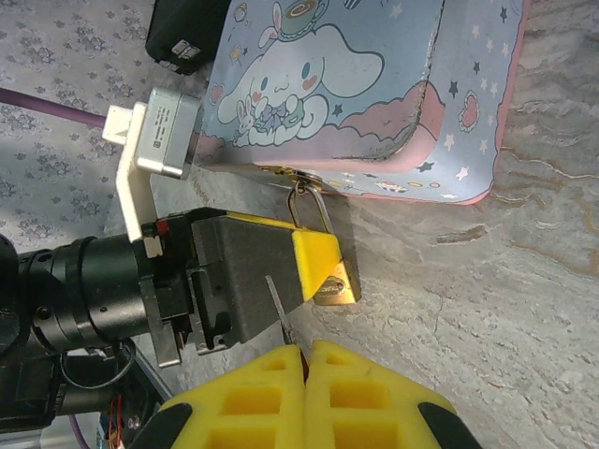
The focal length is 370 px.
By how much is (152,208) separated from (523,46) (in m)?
0.195

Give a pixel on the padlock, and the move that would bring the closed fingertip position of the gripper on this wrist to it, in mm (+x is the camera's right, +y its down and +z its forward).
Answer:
[343, 284], offset (23, -1, 115)

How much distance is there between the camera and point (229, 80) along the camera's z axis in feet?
0.762

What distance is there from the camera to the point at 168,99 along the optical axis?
0.156m

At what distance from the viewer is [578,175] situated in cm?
14.8

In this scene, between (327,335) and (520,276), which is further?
(327,335)

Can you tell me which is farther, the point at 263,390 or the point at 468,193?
the point at 468,193

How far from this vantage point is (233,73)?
230mm

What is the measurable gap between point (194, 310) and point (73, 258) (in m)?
0.067

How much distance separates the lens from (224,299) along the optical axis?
0.156 m

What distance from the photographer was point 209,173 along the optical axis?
0.393 metres

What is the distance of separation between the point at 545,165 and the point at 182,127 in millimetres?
159

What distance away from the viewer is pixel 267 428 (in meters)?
0.058

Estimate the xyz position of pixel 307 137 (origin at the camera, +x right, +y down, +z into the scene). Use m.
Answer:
(0.003, -0.038, 0.163)

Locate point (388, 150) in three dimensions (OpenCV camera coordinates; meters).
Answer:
(0.031, -0.026, 0.128)

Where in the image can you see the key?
(281, 313)

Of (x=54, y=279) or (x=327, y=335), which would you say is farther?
(x=327, y=335)

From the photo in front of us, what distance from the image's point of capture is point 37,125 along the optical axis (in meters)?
0.595

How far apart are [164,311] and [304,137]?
97mm
